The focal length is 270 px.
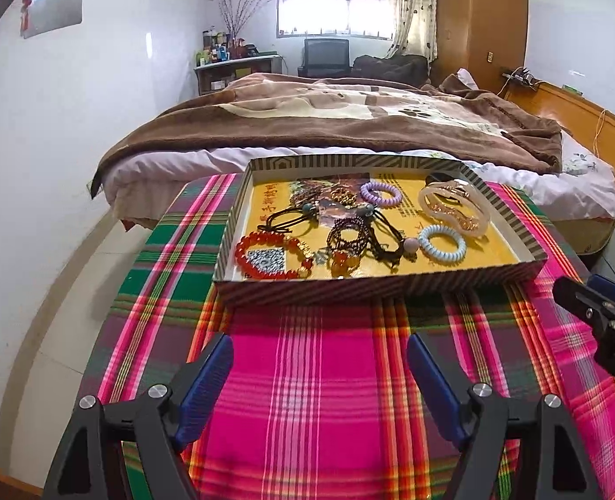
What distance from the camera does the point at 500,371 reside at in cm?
15.7

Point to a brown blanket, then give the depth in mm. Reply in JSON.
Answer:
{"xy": [347, 121], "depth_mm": 762}

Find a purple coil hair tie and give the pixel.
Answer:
[380, 194]

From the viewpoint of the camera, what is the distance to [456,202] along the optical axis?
329 millimetres

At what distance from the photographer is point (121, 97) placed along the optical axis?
113.5 cm

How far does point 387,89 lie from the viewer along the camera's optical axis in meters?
1.46

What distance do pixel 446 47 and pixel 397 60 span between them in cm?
49.4

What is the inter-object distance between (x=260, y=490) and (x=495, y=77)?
2435 millimetres

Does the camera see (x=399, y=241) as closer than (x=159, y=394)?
No

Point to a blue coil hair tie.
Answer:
(441, 242)

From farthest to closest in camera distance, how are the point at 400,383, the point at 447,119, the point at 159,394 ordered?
the point at 447,119 > the point at 400,383 > the point at 159,394

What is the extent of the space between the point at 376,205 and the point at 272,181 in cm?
15.1

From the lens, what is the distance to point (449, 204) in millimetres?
324

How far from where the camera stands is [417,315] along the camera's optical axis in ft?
0.67

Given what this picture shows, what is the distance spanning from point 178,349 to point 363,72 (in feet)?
8.16

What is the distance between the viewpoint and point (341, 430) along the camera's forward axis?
141 mm

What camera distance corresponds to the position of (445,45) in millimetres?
1640

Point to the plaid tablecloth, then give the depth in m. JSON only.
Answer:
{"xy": [325, 394], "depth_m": 0.161}

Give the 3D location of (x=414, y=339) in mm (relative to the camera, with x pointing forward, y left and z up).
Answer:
(103, -45, -38)

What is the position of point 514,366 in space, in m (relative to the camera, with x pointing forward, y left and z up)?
(0.157, -0.167, -0.093)

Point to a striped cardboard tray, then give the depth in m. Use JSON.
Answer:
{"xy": [381, 286], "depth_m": 0.201}

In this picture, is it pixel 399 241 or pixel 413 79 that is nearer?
pixel 399 241

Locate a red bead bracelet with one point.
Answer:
[272,253]
